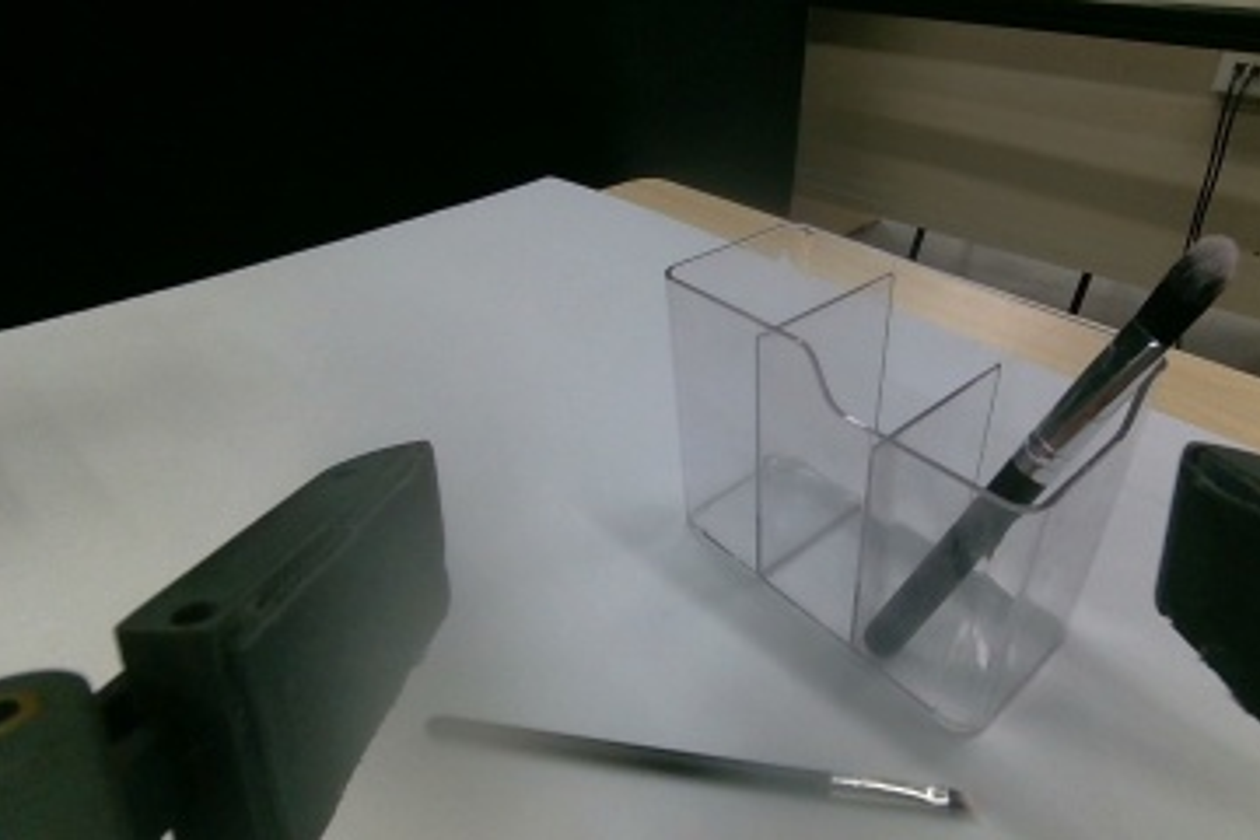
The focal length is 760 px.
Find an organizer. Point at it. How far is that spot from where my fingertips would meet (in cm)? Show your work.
Where the fingertips would meet: pixel (793, 462), depth ≈ 11.2 cm
Organizer: pixel (880, 446), depth ≈ 18.5 cm
Forward = object depth - fingertip depth = 18.5 - 11.2 = 7.3 cm
Right of the fingertips ≈ 2.7 cm
Down from the fingertips ≈ 0.0 cm
Total distance = √(forward² + right² + down²) = √(7.3² + 2.7² + 0.0²) = 7.8 cm
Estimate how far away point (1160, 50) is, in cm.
118.6
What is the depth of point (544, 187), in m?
0.593
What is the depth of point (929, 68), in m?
1.446
